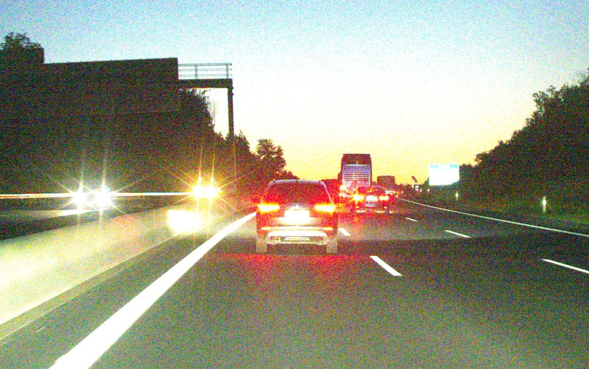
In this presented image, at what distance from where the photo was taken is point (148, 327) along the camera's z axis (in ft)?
48.7

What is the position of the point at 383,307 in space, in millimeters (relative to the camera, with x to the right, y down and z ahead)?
(1120, 1535, 17933)

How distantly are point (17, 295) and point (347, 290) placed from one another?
6.38 metres

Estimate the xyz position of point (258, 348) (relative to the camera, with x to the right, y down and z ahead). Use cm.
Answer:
(-33, 151, 1322)

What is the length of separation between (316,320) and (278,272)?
848cm

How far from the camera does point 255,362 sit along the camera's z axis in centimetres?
1224

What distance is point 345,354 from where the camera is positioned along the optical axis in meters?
12.8

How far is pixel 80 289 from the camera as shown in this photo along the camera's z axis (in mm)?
19267

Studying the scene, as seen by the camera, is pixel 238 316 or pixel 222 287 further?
pixel 222 287

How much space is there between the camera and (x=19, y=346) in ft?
43.0

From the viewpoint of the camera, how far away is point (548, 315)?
684 inches

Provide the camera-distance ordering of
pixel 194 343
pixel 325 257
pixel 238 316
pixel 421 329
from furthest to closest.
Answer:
pixel 325 257 > pixel 238 316 > pixel 421 329 > pixel 194 343

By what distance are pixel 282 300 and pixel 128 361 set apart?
22.1ft

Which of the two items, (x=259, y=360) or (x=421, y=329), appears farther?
(x=421, y=329)

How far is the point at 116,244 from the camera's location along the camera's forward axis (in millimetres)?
24866

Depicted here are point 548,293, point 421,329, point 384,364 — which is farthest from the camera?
point 548,293

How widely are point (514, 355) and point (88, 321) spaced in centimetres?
502

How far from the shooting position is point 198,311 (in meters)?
16.9

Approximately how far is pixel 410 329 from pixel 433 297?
435cm

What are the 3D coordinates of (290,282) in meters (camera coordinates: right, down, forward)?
(-0.06, 1.52, 22.23)

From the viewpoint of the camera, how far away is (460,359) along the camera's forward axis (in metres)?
12.8

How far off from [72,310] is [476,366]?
6061 mm

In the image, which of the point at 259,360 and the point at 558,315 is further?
the point at 558,315
